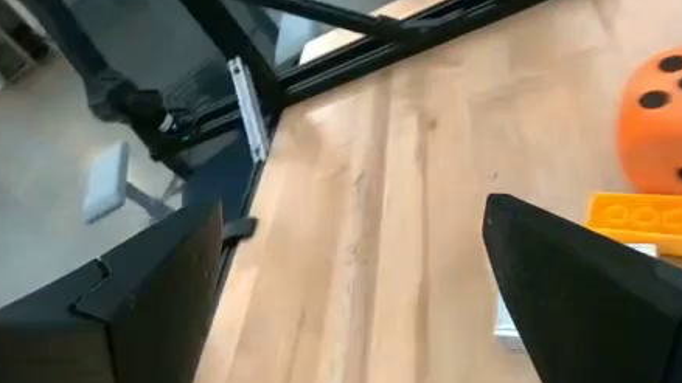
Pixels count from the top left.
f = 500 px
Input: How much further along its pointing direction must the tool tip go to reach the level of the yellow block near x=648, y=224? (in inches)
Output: 6.8 inches
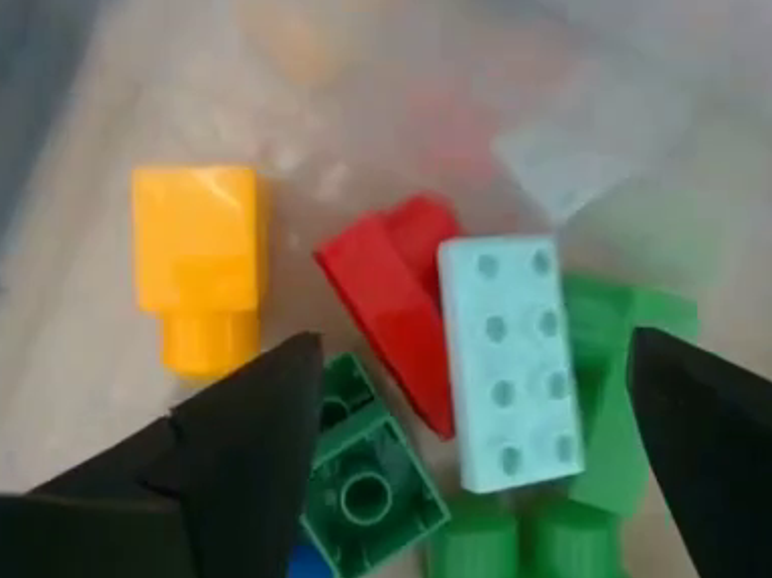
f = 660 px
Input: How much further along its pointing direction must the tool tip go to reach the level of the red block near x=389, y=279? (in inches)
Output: 2.5 inches
